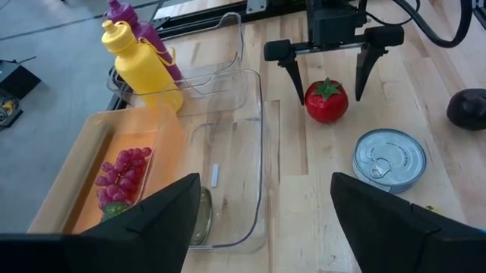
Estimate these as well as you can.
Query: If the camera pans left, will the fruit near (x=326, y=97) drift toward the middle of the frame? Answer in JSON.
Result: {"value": "no"}
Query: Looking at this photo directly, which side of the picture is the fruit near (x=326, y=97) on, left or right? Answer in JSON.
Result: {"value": "right"}
